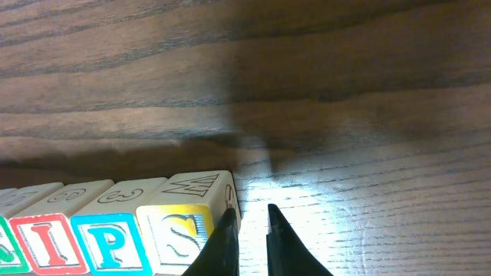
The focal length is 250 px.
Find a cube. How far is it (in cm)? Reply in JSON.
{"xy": [104, 225], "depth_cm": 9.6}
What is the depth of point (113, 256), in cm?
9.9
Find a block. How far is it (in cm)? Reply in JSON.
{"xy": [182, 211], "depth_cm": 8.9}
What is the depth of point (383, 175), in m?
0.103
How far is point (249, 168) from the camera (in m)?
0.112
